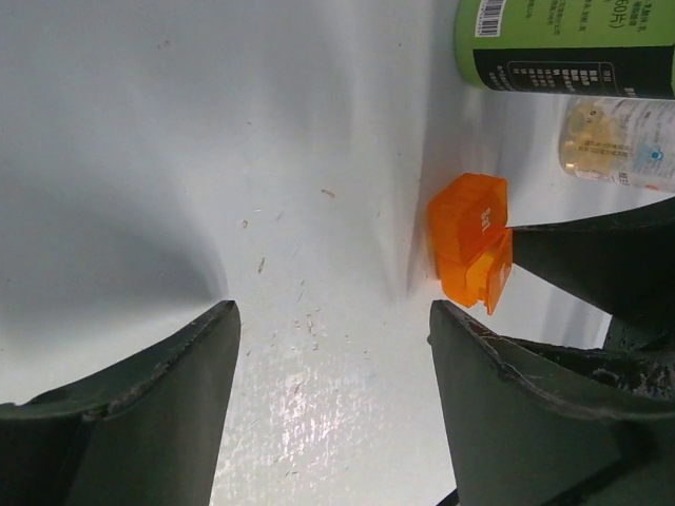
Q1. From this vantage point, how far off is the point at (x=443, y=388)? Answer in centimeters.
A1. That's 13.0 cm.

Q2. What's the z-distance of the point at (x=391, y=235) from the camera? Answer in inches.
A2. About 8.0 in from the camera.

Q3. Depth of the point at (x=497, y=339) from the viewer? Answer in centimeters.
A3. 10.5 cm or so.

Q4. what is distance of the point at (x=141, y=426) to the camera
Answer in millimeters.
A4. About 77 mm from the camera.

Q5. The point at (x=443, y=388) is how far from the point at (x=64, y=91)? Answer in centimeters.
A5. Close to 12.5 cm.

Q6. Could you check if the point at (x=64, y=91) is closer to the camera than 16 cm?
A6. yep

